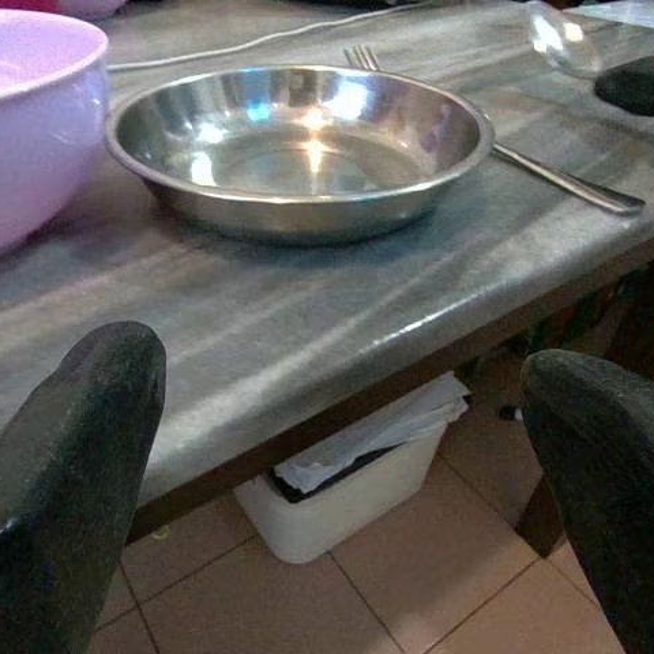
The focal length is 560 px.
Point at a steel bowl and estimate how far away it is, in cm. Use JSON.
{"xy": [299, 156], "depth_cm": 26.5}
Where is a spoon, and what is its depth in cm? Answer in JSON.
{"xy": [611, 200], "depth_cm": 24.5}
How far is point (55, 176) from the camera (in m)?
0.18
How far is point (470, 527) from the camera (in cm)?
89.9
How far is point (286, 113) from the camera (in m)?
0.28
